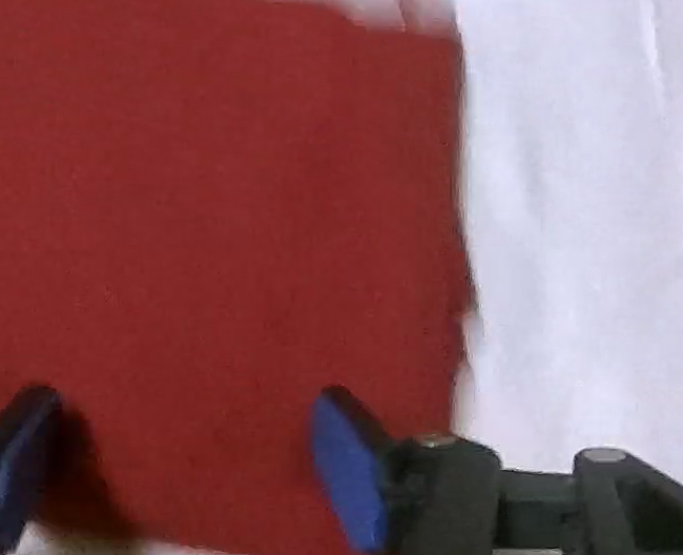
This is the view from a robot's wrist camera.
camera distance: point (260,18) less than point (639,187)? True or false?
False
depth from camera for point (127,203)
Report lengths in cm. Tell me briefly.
Approximately 19.4 centimetres.
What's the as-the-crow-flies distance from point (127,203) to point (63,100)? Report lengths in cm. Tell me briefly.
Straight line: 5.6 centimetres.
